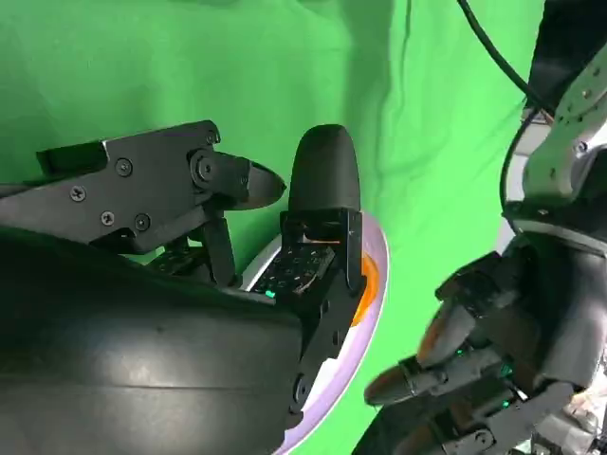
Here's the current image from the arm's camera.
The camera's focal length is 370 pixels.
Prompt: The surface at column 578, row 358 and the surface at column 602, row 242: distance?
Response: 2.2 inches

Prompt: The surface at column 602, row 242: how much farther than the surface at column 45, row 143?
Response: 1.6 inches

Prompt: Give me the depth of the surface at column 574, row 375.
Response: 6.8 inches

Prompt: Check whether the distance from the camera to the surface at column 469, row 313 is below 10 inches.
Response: yes

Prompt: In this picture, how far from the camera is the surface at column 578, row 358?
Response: 6.8 inches

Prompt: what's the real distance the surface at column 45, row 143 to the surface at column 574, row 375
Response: 9.7 inches

